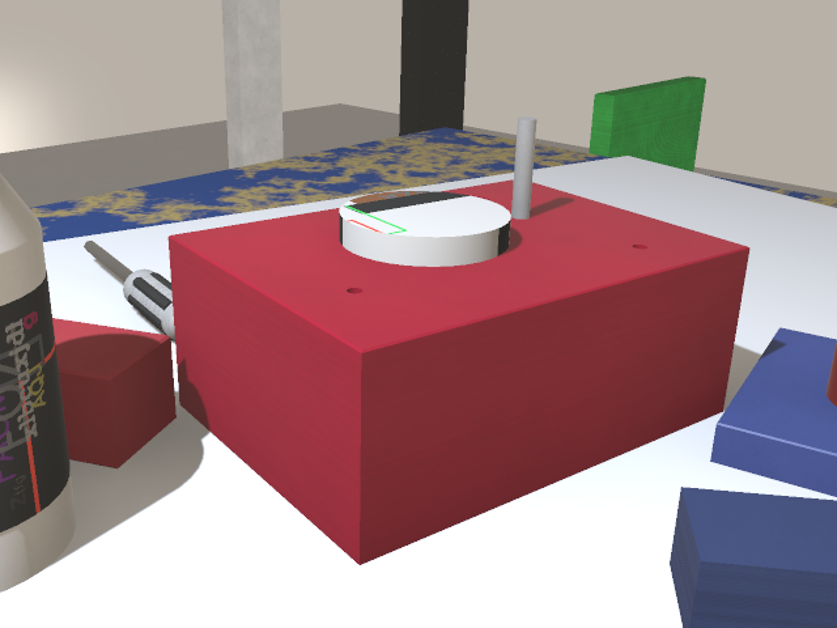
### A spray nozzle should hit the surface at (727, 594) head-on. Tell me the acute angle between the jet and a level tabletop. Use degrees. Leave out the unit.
0

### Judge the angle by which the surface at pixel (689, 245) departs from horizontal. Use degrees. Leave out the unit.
0

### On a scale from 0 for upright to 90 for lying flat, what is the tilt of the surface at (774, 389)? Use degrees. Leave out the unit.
90

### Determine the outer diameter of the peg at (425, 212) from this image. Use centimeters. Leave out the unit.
5

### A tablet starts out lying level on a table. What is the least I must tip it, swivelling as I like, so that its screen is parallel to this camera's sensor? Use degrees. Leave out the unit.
68

